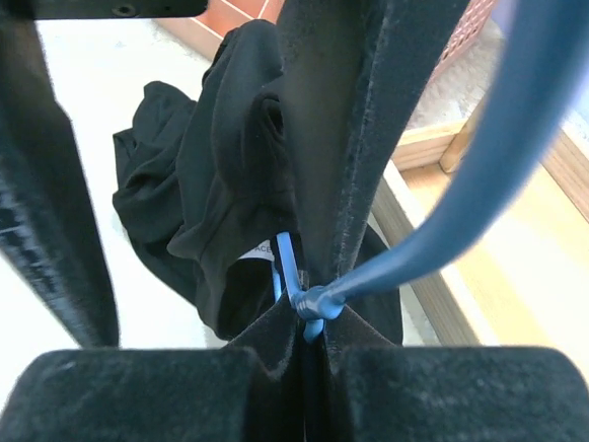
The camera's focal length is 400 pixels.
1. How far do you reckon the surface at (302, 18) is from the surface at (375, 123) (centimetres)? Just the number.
3.3
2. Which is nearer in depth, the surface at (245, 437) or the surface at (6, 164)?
surface at (245, 437)
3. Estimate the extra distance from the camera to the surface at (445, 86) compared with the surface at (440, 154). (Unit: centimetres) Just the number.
9.4
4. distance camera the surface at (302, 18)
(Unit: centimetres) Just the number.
8.6
